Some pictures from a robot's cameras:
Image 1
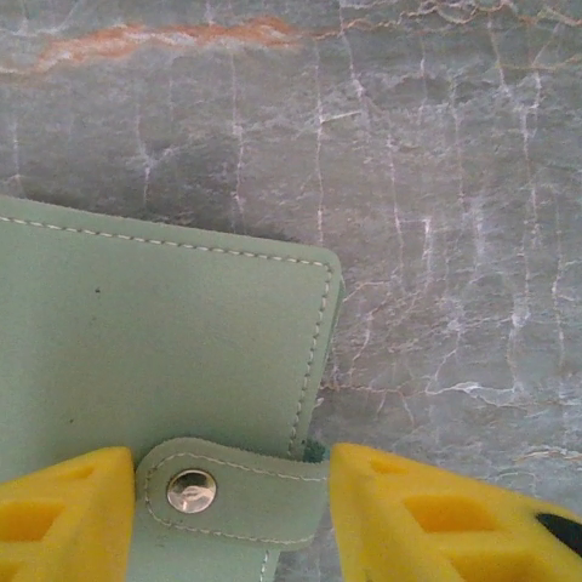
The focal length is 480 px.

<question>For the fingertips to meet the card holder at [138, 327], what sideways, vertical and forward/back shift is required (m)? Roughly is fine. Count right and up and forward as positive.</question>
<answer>[-0.02, 0.03, 0.01]</answer>
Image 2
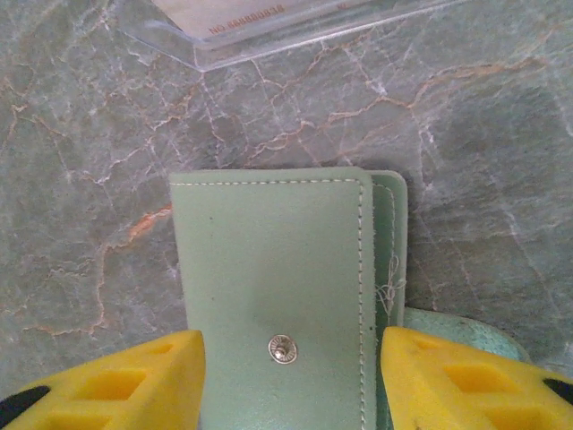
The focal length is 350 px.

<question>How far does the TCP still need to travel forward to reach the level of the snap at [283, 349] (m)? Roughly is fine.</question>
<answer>0.01</answer>
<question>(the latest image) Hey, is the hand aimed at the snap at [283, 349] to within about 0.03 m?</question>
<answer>yes</answer>
